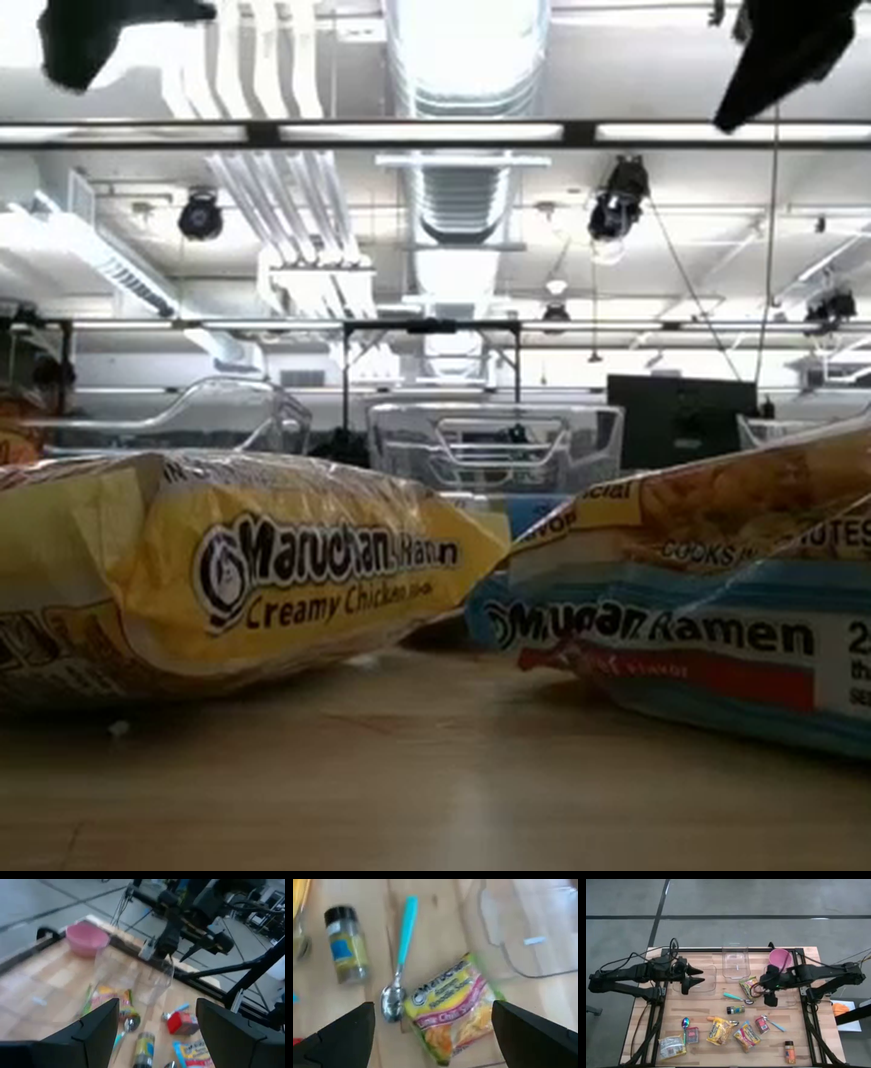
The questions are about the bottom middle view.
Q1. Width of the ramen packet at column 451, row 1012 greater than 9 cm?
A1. yes

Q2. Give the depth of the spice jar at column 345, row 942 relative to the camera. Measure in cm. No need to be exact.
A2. about 30 cm

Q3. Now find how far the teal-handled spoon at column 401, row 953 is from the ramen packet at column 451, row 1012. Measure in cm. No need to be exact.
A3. about 11 cm

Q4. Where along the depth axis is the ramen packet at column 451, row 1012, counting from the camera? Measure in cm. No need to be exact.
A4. about 30 cm

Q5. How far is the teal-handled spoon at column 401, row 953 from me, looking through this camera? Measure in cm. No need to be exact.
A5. about 35 cm

